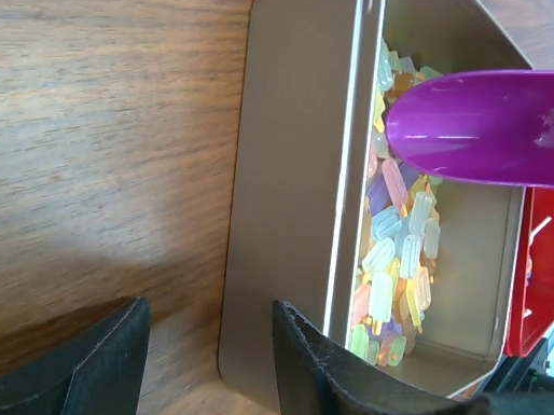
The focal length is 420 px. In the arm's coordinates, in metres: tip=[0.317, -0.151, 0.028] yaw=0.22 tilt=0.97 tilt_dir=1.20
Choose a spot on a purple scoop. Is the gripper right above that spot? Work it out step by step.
Purple scoop: at (490, 127)
Going straight down, the gripper lands at: (180, 299)
Gap right in the image ≈ 0.132 m
Gap up in the image ≈ 0.073 m
Image right, in the arm's axes = (cos(yaw), sin(yaw)) = (cos(0.22), sin(0.22)) = (0.976, 0.218)
Image up, in the arm's axes = (-sin(yaw), cos(yaw)) = (-0.218, 0.976)
Move = gap right · image right + gap up · image up = 0.132 · (0.976, 0.218) + 0.073 · (-0.218, 0.976) = (0.113, 0.100) m
Target = tip + move = (0.317, -0.151) + (0.113, 0.100) = (0.430, -0.051) m
Distance to move = √(0.113² + 0.100²) = 0.151 m
Lined up (within 0.02 m)? 0.151 ≥ 0.02, so no
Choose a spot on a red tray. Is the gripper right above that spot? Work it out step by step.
Red tray: at (545, 295)
Going straight down, the gripper lands at: (180, 299)
Gap right in the image ≈ 0.400 m
Gap up in the image ≈ -0.050 m
Image right, in the arm's axes = (cos(yaw), sin(yaw)) = (cos(0.22), sin(0.22)) = (0.976, 0.218)
Image up, in the arm's axes = (-sin(yaw), cos(yaw)) = (-0.218, 0.976)
Move = gap right · image right + gap up · image up = 0.400 · (0.976, 0.218) + (-0.050) · (-0.218, 0.976) = (0.401, 0.038) m
Target = tip + move = (0.317, -0.151) + (0.401, 0.038) = (0.718, -0.113) m
Distance to move = √(0.401² + 0.038²) = 0.403 m
Lined up (within 0.02 m)? 0.403 ≥ 0.02, so no
